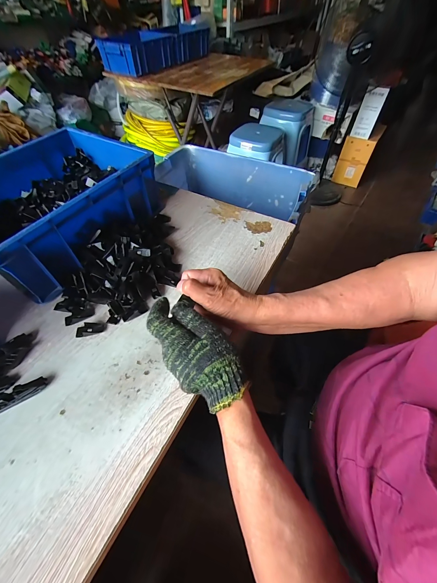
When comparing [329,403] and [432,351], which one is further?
[329,403]

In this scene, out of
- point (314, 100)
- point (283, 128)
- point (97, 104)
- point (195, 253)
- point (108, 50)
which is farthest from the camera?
point (97, 104)

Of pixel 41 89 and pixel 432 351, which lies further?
pixel 41 89

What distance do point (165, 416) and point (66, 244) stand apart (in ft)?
1.039

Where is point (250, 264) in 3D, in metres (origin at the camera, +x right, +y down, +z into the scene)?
(0.061, -0.052, 0.468)

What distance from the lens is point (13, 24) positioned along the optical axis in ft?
5.482

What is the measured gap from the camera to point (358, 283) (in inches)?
12.49

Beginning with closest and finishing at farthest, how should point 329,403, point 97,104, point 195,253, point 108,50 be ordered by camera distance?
point 329,403, point 195,253, point 108,50, point 97,104

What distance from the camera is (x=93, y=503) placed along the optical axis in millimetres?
264

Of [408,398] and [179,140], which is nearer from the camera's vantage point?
[408,398]

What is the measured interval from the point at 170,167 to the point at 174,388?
788 millimetres

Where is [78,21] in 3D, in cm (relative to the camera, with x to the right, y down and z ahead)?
(-106.7, -205.4, 184.4)

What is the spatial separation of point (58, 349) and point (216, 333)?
0.848 ft

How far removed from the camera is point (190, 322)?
29.4 centimetres

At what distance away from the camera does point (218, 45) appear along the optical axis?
1590 mm

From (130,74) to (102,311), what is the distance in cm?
146.0

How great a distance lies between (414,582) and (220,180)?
1.010 meters

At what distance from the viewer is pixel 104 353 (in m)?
0.367

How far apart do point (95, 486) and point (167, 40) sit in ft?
5.902

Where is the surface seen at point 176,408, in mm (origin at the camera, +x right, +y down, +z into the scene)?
(-55, 154, 320)

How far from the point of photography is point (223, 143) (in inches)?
81.65

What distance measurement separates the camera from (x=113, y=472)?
0.917ft

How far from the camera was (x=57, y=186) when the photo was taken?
517 millimetres
